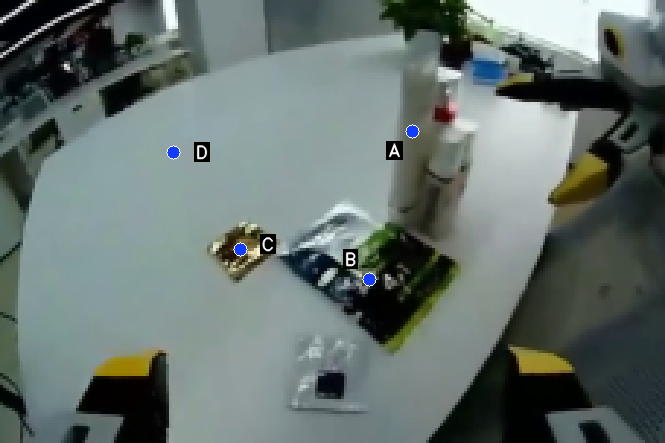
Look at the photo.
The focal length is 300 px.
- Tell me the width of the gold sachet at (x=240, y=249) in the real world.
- 2.4 inches
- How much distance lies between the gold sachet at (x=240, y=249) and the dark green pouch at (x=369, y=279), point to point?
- 5.6 inches
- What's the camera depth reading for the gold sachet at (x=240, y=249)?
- 12.4 inches
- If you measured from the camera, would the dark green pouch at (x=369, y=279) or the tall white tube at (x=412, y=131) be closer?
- The tall white tube
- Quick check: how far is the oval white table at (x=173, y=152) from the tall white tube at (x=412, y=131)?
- 18.0 inches
